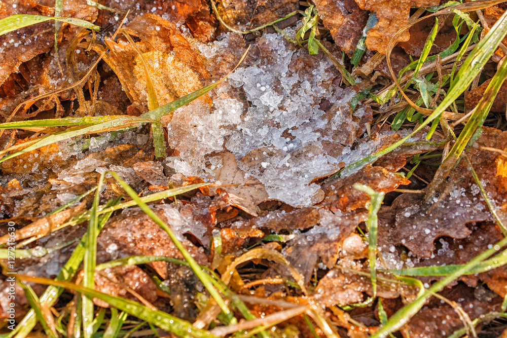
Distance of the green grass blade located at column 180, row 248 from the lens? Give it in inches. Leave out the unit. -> 5.0
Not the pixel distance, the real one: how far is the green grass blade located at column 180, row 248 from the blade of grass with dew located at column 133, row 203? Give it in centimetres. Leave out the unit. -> 3.5
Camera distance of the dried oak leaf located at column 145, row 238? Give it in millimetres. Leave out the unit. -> 143
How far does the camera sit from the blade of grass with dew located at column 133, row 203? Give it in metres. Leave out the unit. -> 0.149
